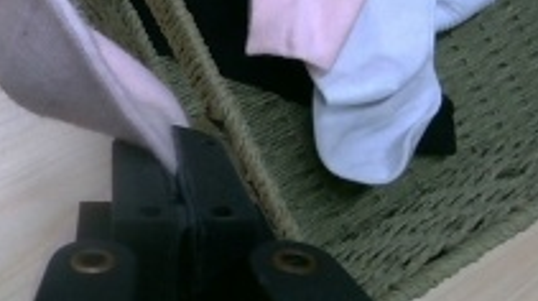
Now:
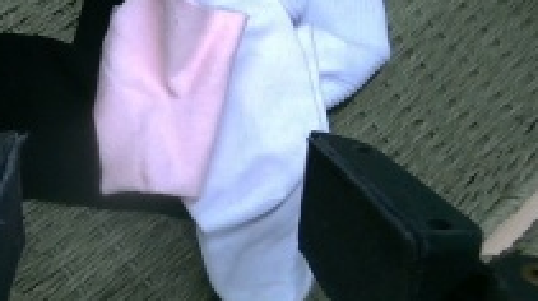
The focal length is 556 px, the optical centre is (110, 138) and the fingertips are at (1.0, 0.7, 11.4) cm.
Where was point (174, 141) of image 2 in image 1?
[319, 19]
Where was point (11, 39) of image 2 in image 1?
out of view
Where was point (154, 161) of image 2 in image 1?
[300, 31]
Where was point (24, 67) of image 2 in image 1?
out of view
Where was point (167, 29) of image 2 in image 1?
out of view
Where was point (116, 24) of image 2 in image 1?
out of view
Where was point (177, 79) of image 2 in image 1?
out of view
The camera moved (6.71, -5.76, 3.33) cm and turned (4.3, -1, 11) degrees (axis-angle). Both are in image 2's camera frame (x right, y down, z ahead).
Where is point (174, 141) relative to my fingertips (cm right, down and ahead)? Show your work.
In image 1: (319, 19)
Lens distortion: small
Without the rotation = (319, 19) rotated by (-4.3, 1, -11) degrees = (304, 23)
Shift in x = 304 - 174 = 130 px
Pixels from centre = 304 - 110 = 194 px
Depth = (focal length * move right - pixels from centre * move ahead) / shift = (556 * 6.71 - 194 * 3.33) / 130 = (3730.76 - 646.02) / 130 = 3084.74 / 130 = 23.7 cm
Right of the camera = (x - centre x) * depth / focal length = (174 - 110) * 23.7 / 556 = 2.7 cm
Down from the camera = (y - centre y) * depth / focal length = (141 - 138) * 23.7 / 556 = 0.1 cm
From the fingertips = (right, down, depth) - fingertips = (2.7, 0.1, 23.7) - (1.0, 0.7, 11.4) = (1.7, -0.6, 12.3) cm
Would closing now pinch that exact spot? no
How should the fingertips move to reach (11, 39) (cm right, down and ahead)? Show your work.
In image 1: out of view, so can't triangulate
Depth by eye ~ 27.5 cm
Right of the camera = (x - centre x) * depth / focal length = (11 - 110) * 27.5 / 556 = -4.9 cm
Down from the camera = (y - centre y) * depth / focal length = (39 - 138) * 27.5 / 556 = -4.9 cm
From the fingertips = (right, down, depth) - fingertips = (-4.9, -4.9, 27.5) - (1.0, 0.7, 11.4) = (-5.9, -5.6, 16.1) cm
Would closing now pinch that exact spot? no
